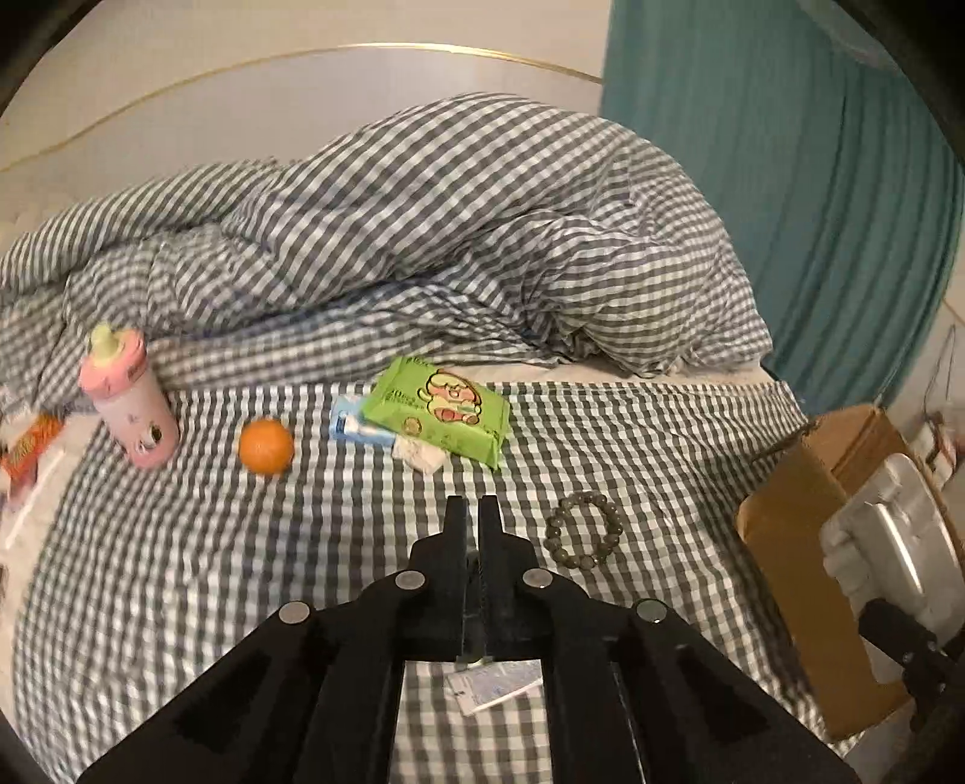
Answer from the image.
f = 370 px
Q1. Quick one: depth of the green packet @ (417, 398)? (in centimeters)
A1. Somewhere near 34.8 centimeters.

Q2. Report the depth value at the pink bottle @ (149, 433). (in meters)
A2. It's roughly 0.286 meters from the lens.

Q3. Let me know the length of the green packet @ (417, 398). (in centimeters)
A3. Probably 13.6 centimeters.

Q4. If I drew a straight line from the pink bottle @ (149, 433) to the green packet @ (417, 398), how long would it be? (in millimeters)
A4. Close to 299 millimeters.

